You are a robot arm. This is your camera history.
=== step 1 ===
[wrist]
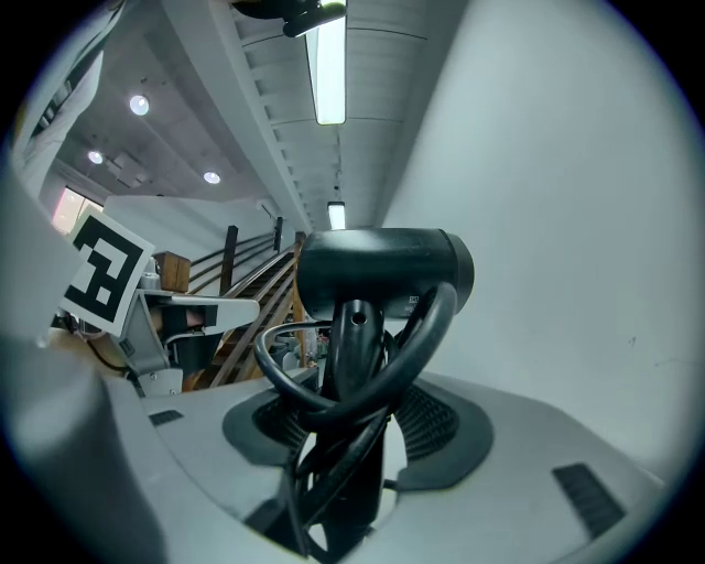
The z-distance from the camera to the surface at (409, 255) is 0.103 m.
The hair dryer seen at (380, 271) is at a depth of 0.103 m.
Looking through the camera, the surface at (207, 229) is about 2.239 m away.
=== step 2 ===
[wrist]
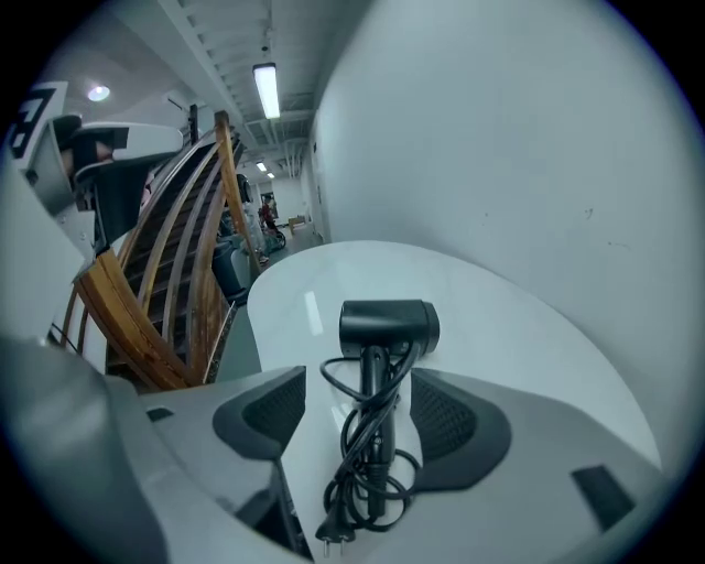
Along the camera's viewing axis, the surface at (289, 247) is 4.049 m out.
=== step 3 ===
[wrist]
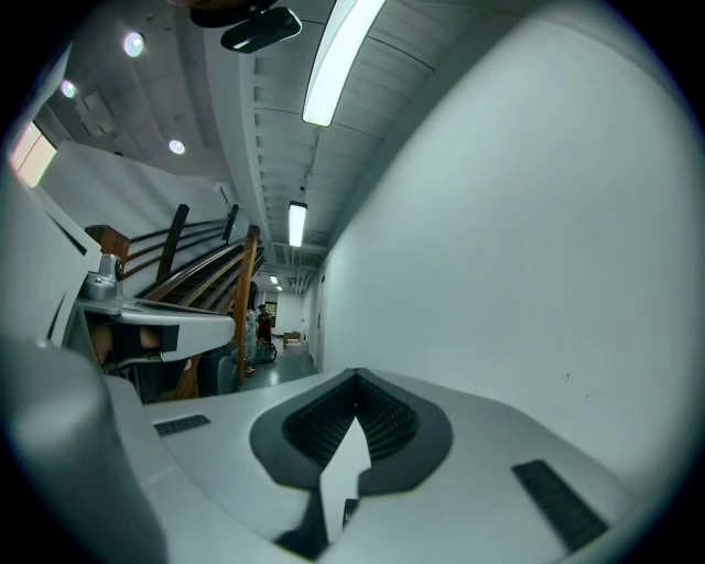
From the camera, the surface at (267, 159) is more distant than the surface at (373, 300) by 0.326 m.
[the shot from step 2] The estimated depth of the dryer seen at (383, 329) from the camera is 0.178 m.
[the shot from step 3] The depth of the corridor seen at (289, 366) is 3.540 m.
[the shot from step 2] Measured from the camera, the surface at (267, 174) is 4.217 m away.
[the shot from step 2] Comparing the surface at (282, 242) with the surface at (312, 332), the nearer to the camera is the surface at (312, 332).
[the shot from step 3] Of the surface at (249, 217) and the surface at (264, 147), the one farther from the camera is the surface at (249, 217).
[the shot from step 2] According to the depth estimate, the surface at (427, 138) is 0.440 m from the camera.
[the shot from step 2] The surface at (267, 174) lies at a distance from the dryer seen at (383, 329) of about 5.984 m.
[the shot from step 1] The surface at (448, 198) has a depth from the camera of 0.691 m.
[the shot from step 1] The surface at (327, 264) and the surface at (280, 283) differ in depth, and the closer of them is the surface at (327, 264).
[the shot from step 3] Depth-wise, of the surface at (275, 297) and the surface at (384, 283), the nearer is the surface at (384, 283).
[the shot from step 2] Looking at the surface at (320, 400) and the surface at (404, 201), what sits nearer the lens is the surface at (320, 400).
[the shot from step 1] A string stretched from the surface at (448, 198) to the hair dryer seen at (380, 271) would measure 0.846 m.
